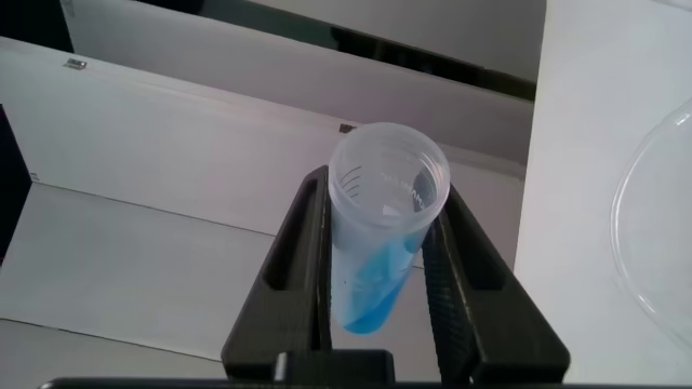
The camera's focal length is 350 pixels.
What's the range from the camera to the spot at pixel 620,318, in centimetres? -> 22.8 cm.
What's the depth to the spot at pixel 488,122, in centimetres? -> Roughly 111.6 cm.
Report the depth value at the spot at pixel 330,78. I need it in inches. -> Depth: 42.1 in.
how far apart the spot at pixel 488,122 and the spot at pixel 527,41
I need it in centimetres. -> That's roughly 63.2 cm.
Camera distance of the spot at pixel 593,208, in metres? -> Roughly 0.270 m from the viewpoint.
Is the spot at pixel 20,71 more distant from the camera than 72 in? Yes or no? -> No
